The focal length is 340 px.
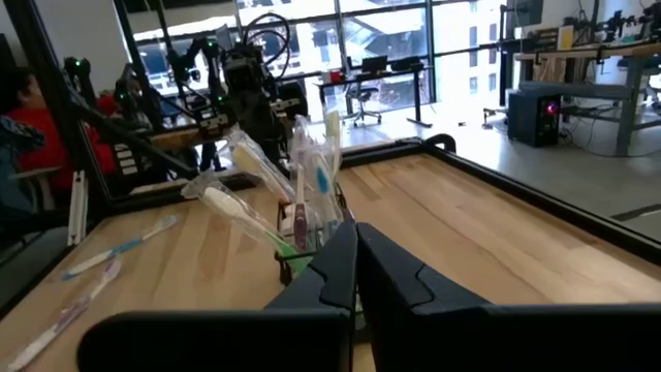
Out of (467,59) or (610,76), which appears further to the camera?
(467,59)

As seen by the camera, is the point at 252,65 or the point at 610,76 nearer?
the point at 252,65

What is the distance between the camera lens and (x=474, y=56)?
15.428ft

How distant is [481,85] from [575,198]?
3.245m

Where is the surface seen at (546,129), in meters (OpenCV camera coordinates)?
(1.945, -0.469, 2.973)

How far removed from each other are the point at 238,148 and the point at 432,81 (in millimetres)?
4891

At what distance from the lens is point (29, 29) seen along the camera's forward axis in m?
0.572

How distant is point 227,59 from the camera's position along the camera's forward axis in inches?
21.62

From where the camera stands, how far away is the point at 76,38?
10.341 feet

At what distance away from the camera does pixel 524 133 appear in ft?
10.194

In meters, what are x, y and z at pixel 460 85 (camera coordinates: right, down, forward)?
(1.887, -1.396, 4.817)

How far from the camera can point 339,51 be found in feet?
14.572

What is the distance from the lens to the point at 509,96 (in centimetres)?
324.8

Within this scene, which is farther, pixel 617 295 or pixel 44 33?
pixel 44 33

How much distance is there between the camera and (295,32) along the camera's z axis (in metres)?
4.274

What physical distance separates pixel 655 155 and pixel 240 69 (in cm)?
323.3

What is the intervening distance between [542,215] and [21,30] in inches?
34.70

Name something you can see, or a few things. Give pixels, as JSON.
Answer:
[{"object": "station", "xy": [356, 268]}]
